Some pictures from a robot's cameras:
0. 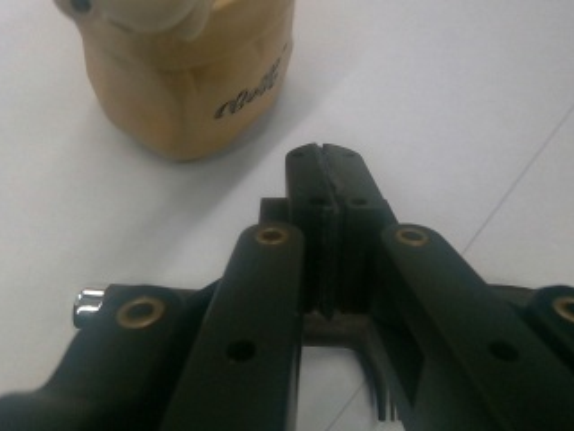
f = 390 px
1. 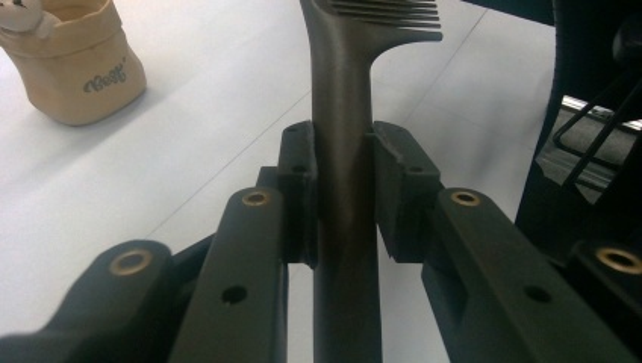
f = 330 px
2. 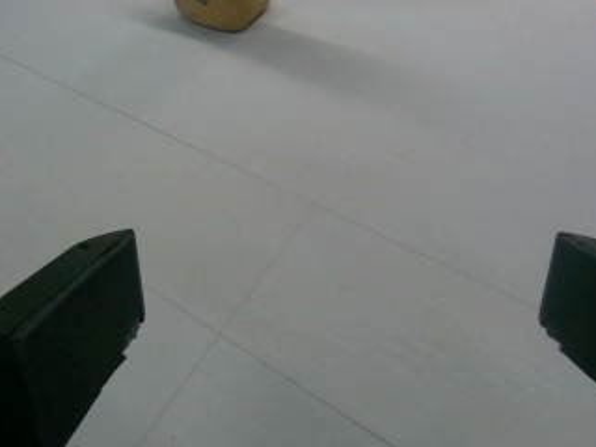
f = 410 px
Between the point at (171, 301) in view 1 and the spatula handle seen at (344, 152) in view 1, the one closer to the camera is the point at (171, 301) in view 1.
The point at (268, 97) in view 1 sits 0.302 metres from the camera.
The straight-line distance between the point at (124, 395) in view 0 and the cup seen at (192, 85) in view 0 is 0.100 metres.
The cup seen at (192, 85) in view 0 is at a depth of 0.126 metres.
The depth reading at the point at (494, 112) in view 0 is 0.200 metres.
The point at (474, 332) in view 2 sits 0.197 metres from the camera.
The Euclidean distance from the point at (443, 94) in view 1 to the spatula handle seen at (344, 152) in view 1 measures 0.265 metres.
